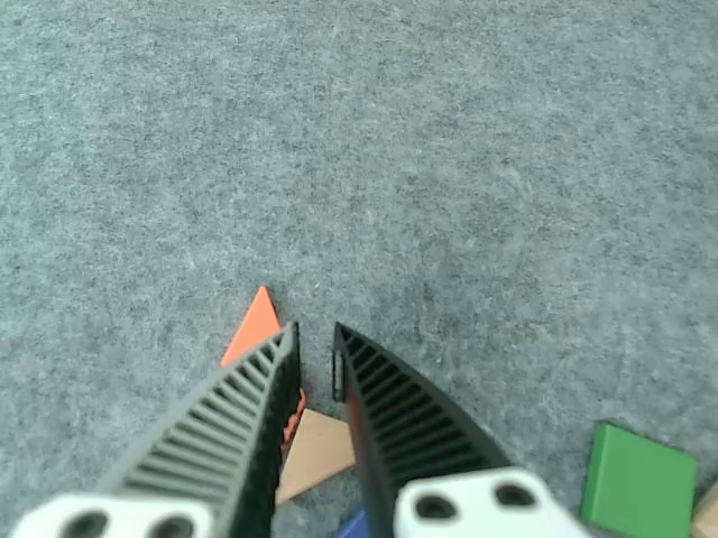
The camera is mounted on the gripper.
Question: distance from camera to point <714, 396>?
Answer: 20.7 centimeters

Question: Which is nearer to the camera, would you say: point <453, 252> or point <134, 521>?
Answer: point <134, 521>

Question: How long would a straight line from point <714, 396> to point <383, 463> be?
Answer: 18.8 centimeters

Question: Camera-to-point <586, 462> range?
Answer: 19.2 centimeters

